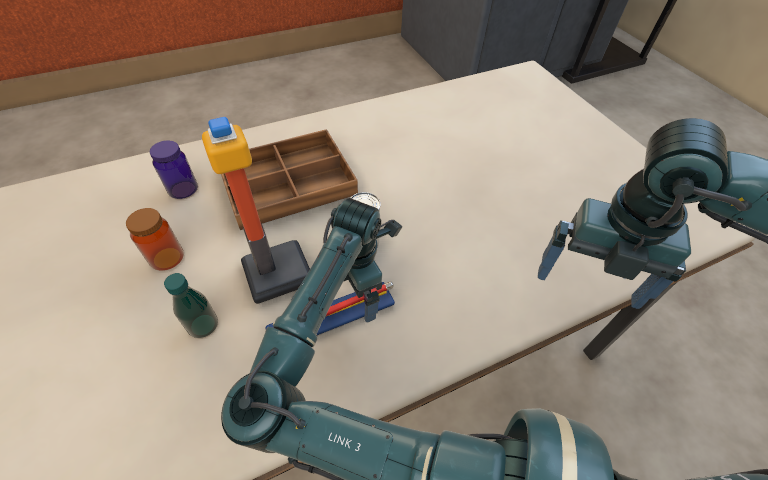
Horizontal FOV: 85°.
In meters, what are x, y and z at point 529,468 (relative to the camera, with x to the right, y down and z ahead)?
(0.124, 0.195, 0.361)

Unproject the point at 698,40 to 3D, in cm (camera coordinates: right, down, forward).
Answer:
(220.9, -140.1, 297.3)

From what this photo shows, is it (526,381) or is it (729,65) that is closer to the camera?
(526,381)

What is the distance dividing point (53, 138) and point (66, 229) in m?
1.906

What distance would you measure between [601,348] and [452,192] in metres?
0.964

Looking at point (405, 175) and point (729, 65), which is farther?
point (729, 65)

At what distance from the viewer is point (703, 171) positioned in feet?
1.183

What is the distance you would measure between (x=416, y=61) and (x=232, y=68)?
1290 mm

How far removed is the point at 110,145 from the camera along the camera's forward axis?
2380mm

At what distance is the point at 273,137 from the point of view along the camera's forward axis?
47.63 inches

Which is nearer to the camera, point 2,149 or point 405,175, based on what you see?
point 405,175

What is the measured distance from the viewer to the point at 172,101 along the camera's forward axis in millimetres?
2657

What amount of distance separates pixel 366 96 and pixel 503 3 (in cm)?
95.6

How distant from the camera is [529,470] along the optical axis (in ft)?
1.181

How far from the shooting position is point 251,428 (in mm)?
487

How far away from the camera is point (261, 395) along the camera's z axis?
502mm

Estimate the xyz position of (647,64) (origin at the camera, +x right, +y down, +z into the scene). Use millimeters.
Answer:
(1945, -1296, 3124)

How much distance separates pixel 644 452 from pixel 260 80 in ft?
9.352

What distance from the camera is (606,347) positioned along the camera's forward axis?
5.205 ft

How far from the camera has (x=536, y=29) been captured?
8.312 feet

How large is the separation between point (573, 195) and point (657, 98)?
7.737 feet

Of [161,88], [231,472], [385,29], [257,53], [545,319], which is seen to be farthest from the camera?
[385,29]

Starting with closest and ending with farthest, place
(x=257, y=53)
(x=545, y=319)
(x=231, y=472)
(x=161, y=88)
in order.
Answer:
1. (x=231, y=472)
2. (x=545, y=319)
3. (x=161, y=88)
4. (x=257, y=53)
